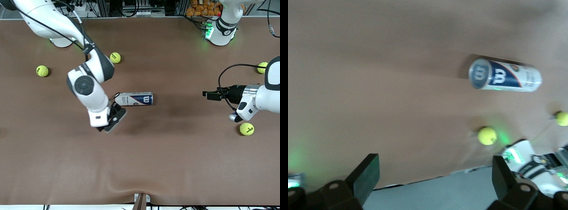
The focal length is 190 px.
forward distance from the fingertips along the tool axis to the can seen at (505, 75) = 31.2 centimeters
the can seen at (505, 75) L/R of the fingertips = Right
Wrist-cam up/down from the gripper's centerline toward the can seen at (505, 75) = Up
